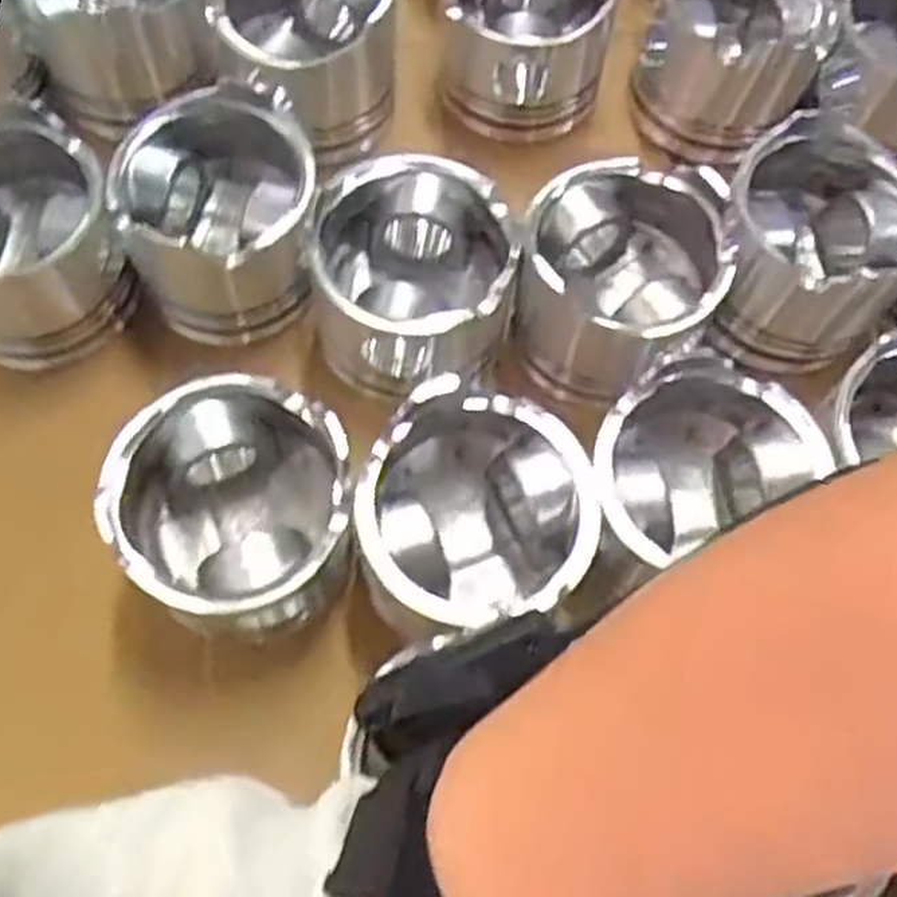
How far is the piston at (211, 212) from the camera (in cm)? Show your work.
Edges: (216, 83), (216, 346)
Actual span ≈ 12.5 cm
Span in the image = 346 − 83 = 263 px
Focal length ≈ 990 px
Depth = focal length × actual span / span in the image = 990 × 12.5 / 263 = 47.1 cm
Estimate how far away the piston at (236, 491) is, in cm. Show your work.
Edges: (226, 373), (226, 635)
Actual span ≈ 10.5 cm
Span in the image = 635 − 373 = 262 px
Depth = focal length × actual span / span in the image = 990 × 10.5 / 262 = 39.7 cm
